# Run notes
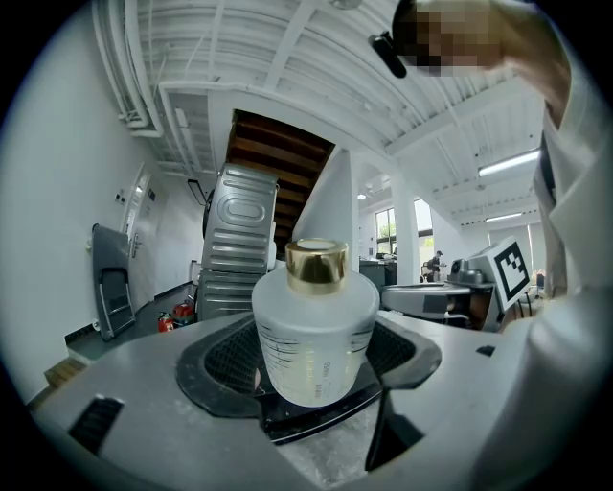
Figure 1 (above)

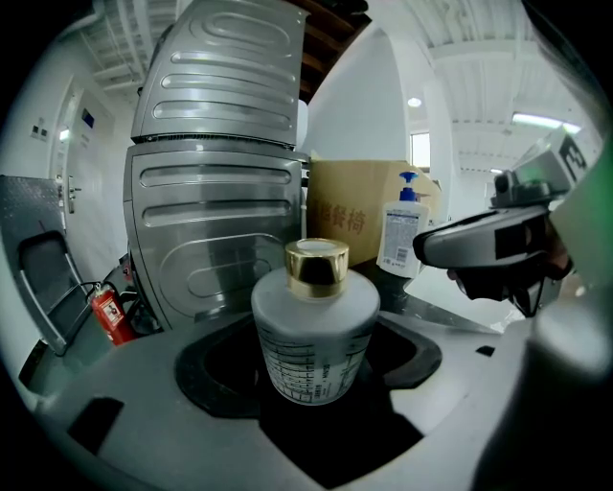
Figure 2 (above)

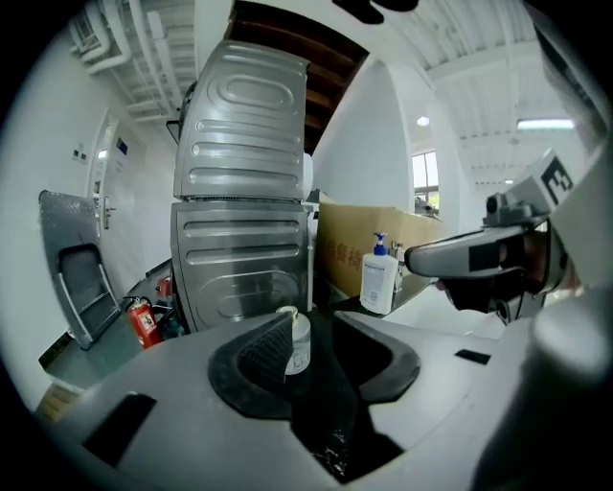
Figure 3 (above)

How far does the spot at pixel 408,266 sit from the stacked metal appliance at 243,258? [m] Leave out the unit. 0.49
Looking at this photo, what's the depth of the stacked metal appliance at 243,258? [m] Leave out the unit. 0.49
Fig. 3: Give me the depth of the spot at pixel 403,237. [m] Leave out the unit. 0.48
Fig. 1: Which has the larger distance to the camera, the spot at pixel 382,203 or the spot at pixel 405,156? spot at pixel 382,203
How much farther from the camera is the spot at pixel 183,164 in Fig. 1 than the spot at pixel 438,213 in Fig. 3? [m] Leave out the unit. 0.36
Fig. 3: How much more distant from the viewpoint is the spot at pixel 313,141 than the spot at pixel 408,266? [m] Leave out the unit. 1.51
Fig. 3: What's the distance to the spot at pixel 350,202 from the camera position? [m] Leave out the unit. 1.39
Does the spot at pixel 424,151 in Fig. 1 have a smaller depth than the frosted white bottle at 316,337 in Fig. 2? nope
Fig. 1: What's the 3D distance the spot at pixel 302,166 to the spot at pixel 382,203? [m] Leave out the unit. 4.87
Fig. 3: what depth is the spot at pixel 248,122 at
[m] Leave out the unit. 0.41
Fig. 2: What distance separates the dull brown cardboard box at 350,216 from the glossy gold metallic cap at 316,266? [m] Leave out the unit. 0.53
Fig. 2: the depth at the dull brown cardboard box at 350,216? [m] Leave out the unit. 0.55
